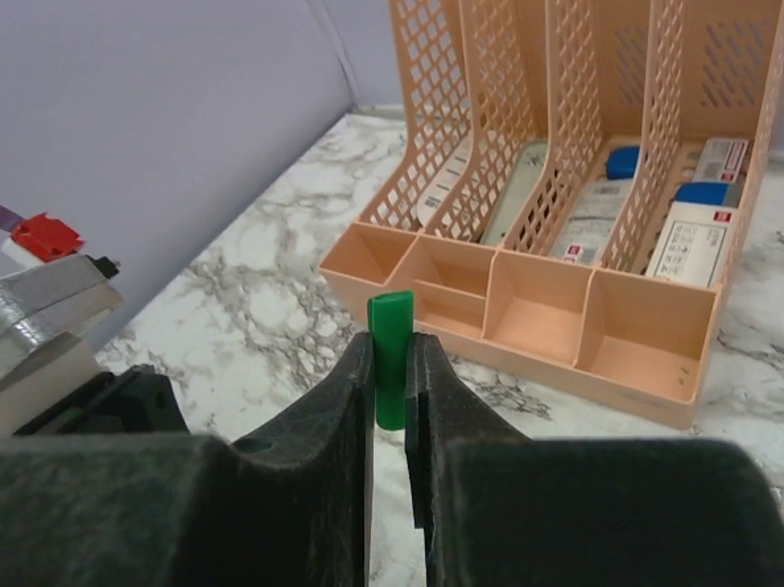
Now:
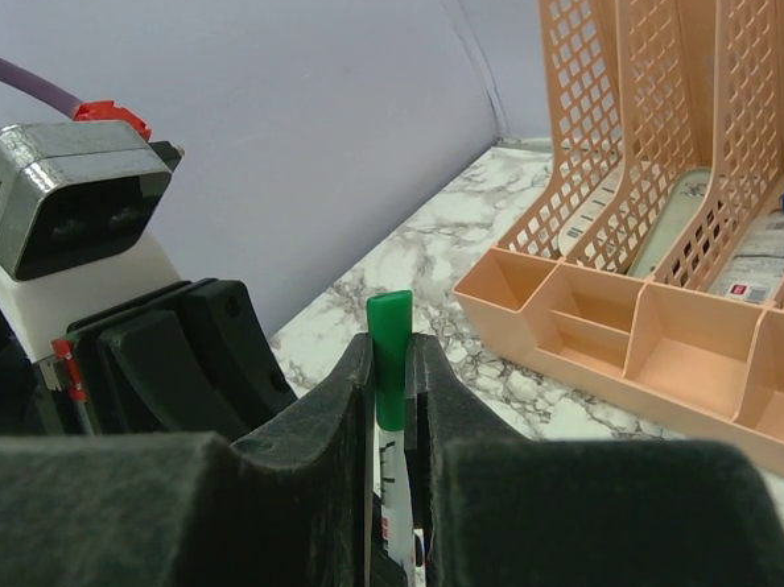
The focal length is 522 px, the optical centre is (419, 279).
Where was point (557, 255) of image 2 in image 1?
[417, 225]
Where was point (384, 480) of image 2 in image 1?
hidden
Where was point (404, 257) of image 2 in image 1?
[265, 233]
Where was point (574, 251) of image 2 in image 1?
[433, 221]
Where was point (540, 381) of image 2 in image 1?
hidden
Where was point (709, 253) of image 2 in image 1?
[549, 218]
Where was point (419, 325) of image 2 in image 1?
[285, 302]
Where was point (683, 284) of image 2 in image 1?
[528, 247]
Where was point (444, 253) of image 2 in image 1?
[306, 227]
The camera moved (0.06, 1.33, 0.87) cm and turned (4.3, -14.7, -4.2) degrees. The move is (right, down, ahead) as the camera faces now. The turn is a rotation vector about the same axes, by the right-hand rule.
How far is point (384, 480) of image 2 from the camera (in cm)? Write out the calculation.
Same point in image 1: hidden, so can't triangulate
Estimated depth: about 15.5 cm
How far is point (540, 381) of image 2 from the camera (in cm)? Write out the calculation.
Same point in image 1: hidden, so can't triangulate
Estimated depth: about 47.5 cm
